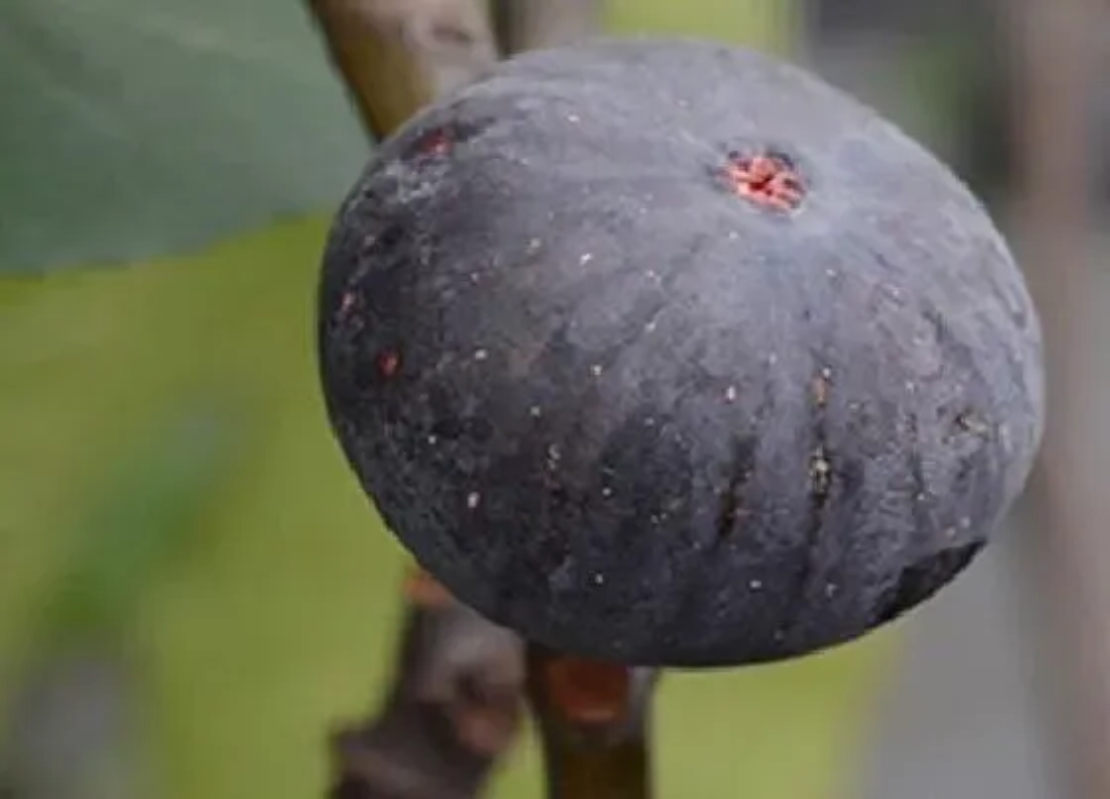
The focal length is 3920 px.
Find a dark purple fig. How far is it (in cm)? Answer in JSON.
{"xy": [676, 355], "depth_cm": 26.2}
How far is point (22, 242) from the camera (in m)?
0.337
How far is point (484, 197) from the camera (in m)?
0.270
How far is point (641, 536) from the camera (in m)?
0.265
